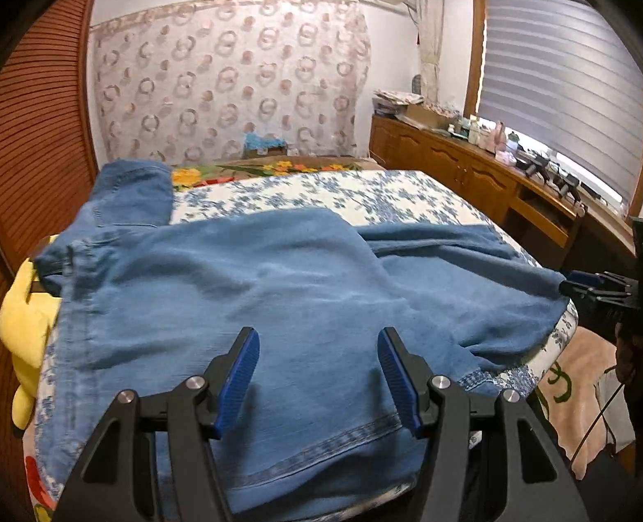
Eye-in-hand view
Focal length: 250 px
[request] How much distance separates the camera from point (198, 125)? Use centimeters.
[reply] around 158.4 centimeters
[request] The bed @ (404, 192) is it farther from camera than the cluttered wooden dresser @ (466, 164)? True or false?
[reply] false
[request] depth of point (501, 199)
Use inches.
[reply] around 42.2 inches
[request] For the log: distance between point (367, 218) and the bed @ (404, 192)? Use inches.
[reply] around 5.4 inches
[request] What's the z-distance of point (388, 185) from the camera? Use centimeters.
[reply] around 44.4 centimeters
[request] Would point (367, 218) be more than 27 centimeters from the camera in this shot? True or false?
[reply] true
